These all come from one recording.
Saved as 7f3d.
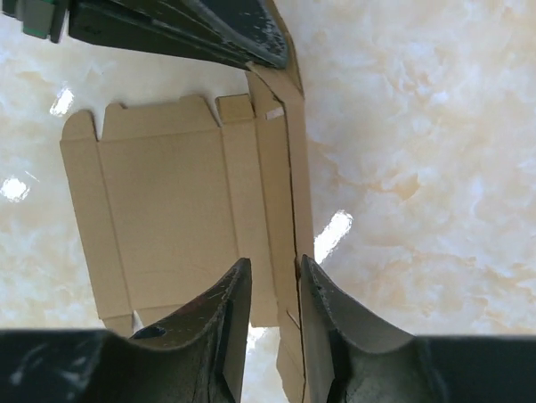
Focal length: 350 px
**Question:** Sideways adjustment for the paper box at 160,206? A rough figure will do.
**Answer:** 8 cm to the left

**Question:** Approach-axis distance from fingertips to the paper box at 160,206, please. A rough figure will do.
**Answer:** roughly 8 cm

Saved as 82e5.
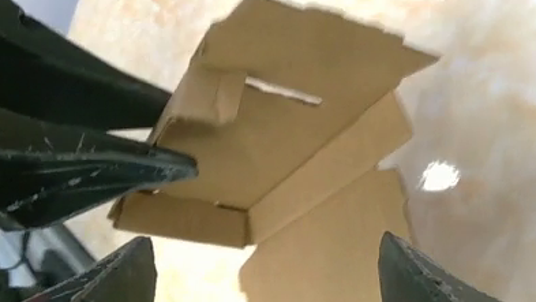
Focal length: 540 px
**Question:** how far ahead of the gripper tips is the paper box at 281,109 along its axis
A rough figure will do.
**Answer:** roughly 9 cm

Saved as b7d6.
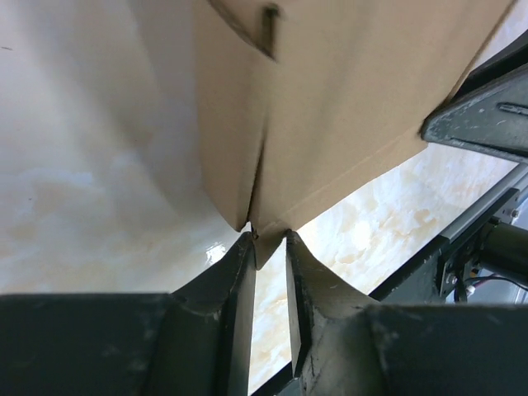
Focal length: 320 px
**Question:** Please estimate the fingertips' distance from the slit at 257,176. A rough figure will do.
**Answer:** roughly 4 cm

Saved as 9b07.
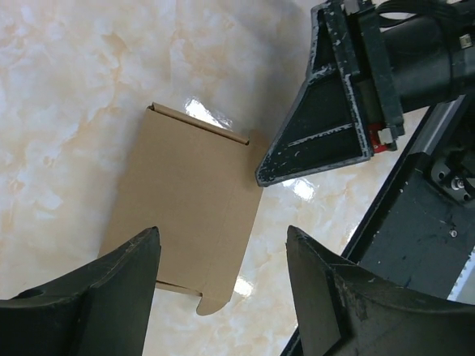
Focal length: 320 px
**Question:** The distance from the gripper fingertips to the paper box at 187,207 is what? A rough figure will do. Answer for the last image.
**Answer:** roughly 10 cm

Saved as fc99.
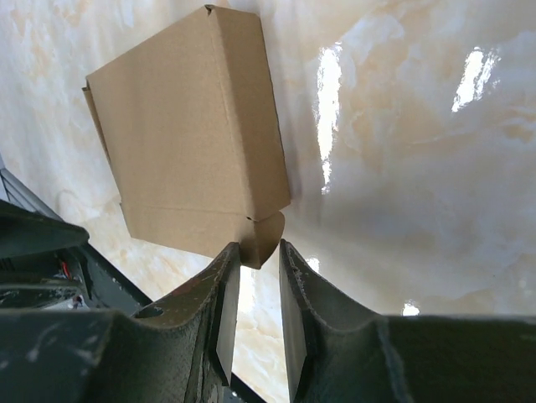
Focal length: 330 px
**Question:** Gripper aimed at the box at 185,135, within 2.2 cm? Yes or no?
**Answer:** no

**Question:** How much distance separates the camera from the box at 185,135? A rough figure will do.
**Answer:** roughly 15 cm

